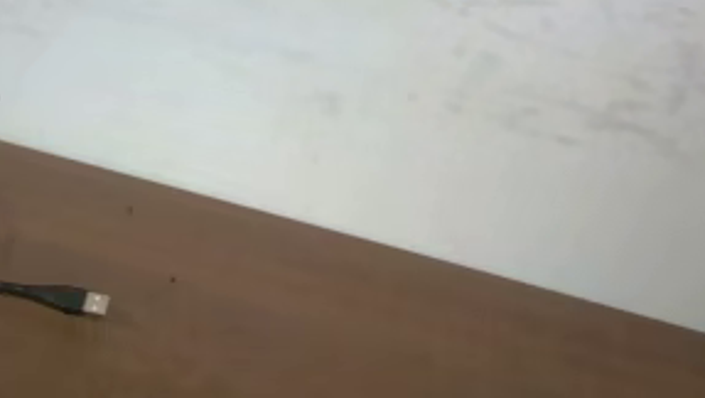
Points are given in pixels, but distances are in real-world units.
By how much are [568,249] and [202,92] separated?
0.30m

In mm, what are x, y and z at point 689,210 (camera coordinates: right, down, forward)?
(236, 10, 604)

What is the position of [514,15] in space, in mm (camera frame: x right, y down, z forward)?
(106, -121, 573)

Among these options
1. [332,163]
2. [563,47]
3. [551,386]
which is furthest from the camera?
[332,163]

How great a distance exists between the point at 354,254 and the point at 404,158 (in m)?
0.08

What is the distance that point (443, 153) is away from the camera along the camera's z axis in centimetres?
61.0

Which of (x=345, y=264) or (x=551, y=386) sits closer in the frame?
(x=551, y=386)

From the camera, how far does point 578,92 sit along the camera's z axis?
1.920ft

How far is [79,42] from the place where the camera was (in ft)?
2.01

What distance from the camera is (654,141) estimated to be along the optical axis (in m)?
0.59

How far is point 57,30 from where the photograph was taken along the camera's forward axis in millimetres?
610

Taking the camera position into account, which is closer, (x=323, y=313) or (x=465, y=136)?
(x=323, y=313)

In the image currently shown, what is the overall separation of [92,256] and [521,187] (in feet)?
1.03

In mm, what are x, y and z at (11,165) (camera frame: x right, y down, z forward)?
(-265, -27, 598)

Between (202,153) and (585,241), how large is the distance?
0.980 feet

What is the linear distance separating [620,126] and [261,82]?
0.838 feet

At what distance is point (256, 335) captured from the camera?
46.6cm

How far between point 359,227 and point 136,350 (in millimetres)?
256

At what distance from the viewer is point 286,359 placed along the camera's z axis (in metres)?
0.45

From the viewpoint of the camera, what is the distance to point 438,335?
20.61 inches

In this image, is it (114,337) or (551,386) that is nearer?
(114,337)

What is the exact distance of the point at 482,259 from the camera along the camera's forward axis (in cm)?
63.5

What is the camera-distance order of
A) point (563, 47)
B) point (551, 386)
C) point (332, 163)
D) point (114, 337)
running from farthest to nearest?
point (332, 163)
point (563, 47)
point (551, 386)
point (114, 337)
